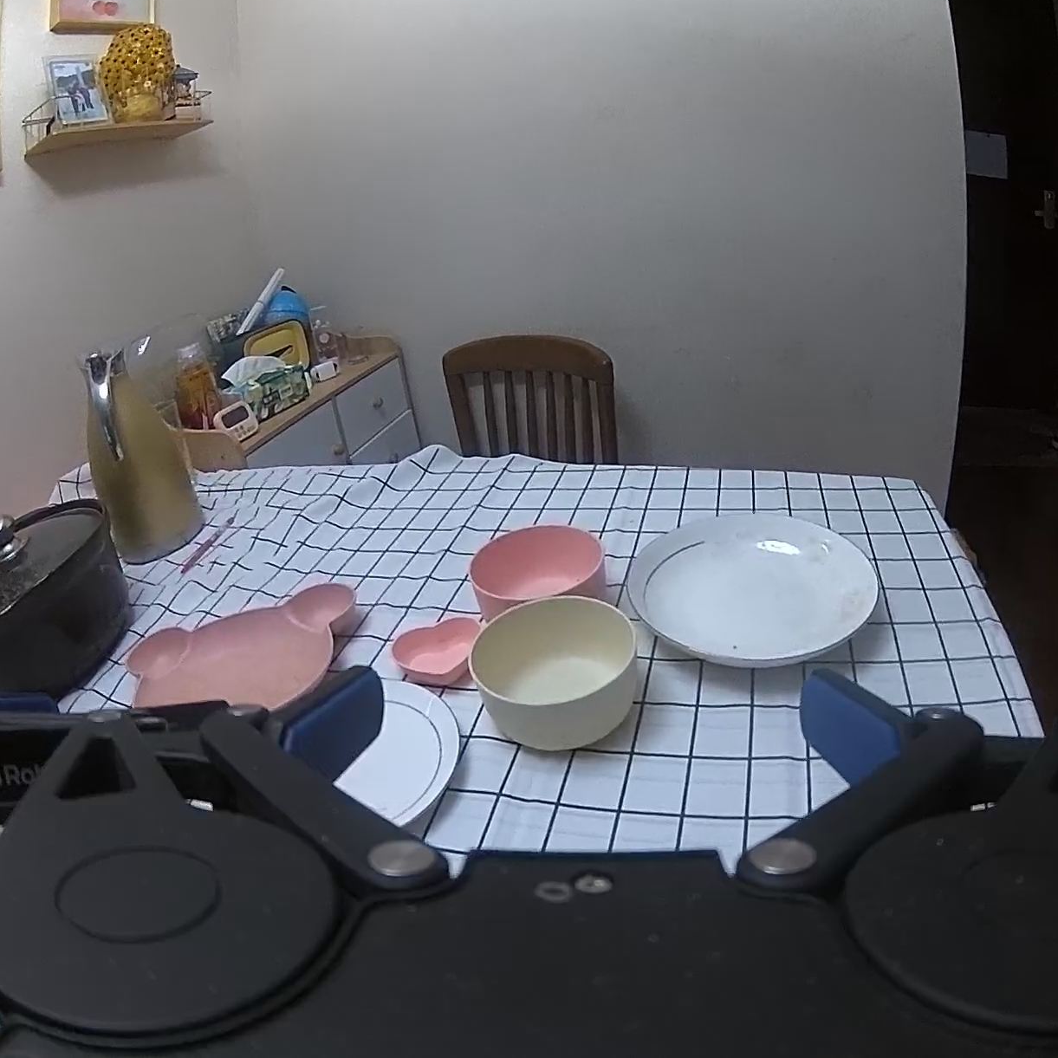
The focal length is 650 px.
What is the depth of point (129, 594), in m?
0.638
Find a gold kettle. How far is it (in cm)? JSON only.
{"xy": [144, 489], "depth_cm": 69.4}
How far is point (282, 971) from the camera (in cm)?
3.7
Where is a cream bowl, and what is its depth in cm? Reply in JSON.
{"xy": [554, 668], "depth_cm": 47.5}
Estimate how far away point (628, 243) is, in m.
1.260
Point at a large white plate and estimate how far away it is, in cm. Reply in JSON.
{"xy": [741, 590], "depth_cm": 54.5}
